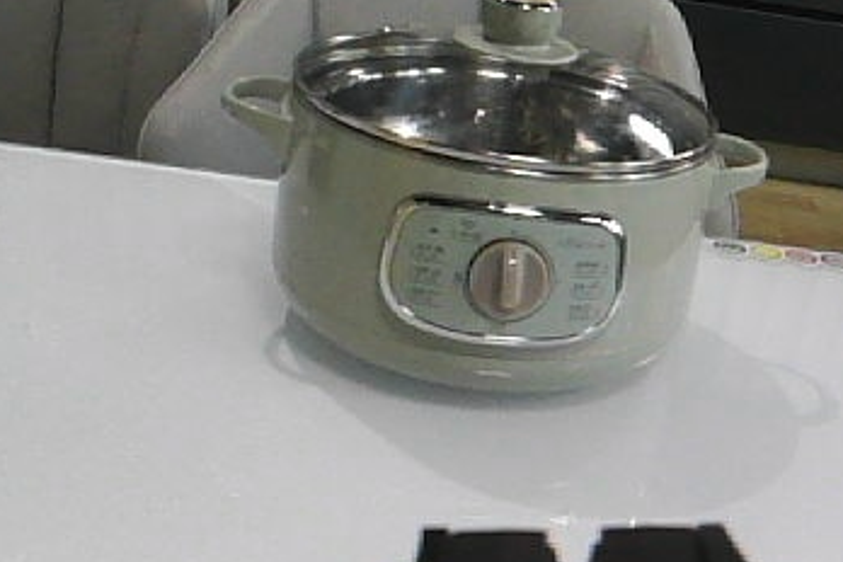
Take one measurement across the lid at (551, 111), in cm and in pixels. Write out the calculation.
True span ≈ 22.8 cm
Opposite edges: (296, 84), (713, 129)
Span in pixels = sqrt((713 - 296)^2 + (129 - 84)^2) = 419 px
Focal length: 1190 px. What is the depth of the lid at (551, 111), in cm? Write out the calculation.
Depth = focal length * true span / span in pixels = 1190 * 22.8 / 419 = 64.8 cm
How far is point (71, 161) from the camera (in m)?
0.85
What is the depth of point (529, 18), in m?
0.64
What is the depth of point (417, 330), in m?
0.60
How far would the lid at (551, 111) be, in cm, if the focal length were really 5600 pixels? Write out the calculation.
Depth = focal length * true span / span in pixels = 5600 * 22.8 / 419 = 304.7 cm
